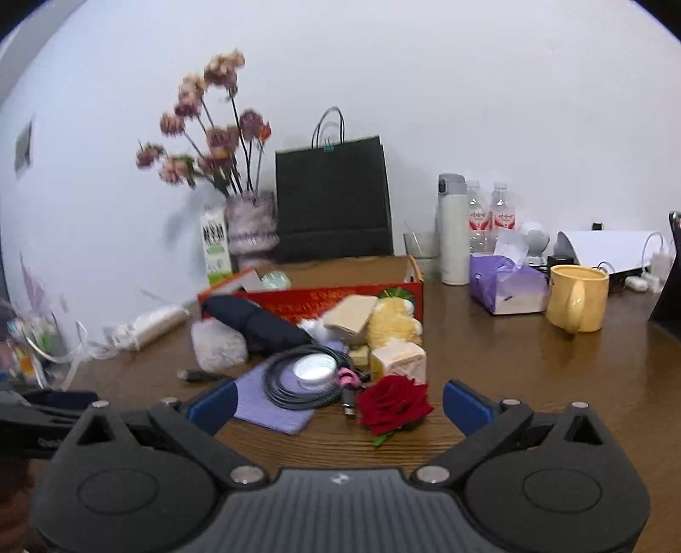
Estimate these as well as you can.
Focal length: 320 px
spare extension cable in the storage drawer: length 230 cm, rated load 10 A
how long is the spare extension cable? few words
230 cm
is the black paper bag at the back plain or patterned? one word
Plain
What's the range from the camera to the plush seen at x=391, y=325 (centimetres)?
32.0 centimeters
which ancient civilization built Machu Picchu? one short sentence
The Inca built Machu Picchu.
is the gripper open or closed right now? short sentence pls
The gripper is open.
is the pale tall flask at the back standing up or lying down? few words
standing upright
